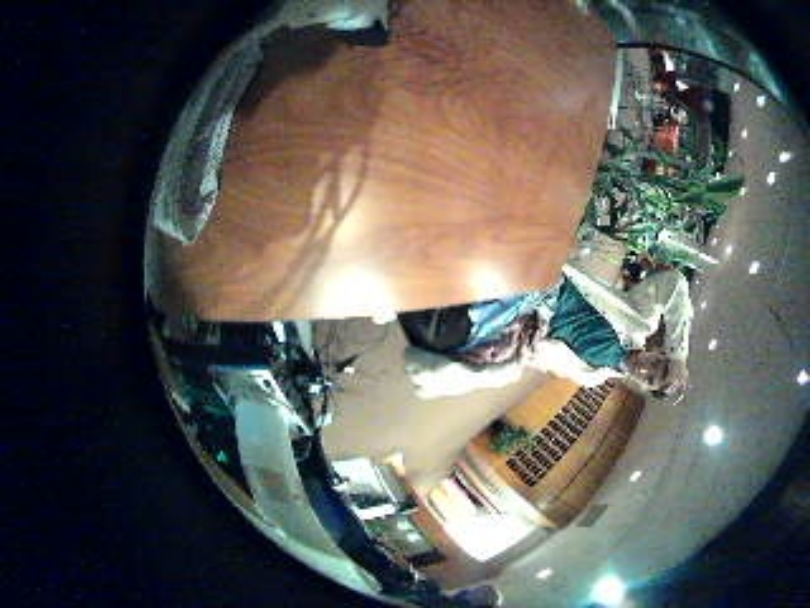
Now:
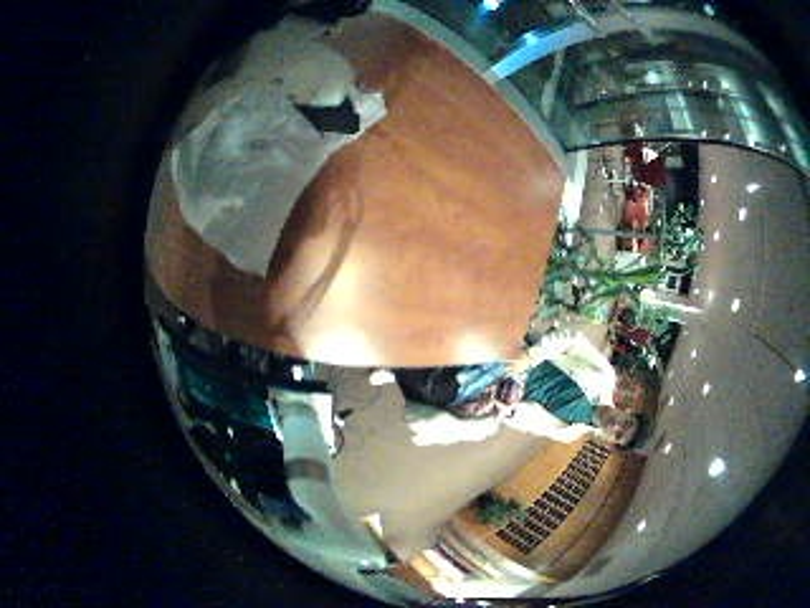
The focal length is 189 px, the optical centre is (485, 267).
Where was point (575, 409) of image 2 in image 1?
[604, 352]
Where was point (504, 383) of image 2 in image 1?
[529, 322]
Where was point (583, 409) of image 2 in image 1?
[612, 353]
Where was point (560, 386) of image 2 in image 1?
[590, 325]
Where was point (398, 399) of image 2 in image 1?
[408, 335]
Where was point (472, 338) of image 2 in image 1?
[493, 253]
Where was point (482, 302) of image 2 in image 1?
[512, 182]
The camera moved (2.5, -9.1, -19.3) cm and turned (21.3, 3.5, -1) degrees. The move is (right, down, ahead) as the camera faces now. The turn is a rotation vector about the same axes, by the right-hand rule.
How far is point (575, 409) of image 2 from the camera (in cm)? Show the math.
In image 1: (604, 352)
Lens distortion: too large to triangulate
Depth by eye ~ 70.5 cm
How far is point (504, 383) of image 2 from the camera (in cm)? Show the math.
In image 1: (529, 322)
Lens distortion: too large to triangulate
Depth by eye ~ 70.1 cm
